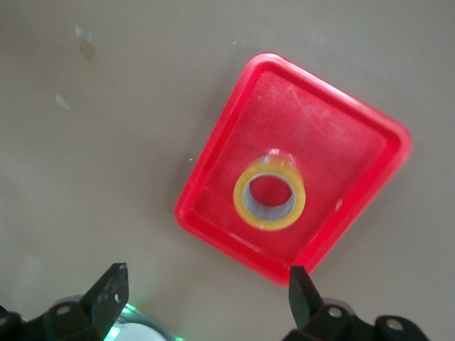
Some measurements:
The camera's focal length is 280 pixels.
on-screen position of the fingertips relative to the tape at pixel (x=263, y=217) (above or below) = below
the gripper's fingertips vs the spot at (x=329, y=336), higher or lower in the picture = higher
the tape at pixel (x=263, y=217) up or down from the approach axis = down
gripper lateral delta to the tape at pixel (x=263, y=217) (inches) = right by 2.8
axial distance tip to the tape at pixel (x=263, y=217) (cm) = 29.4
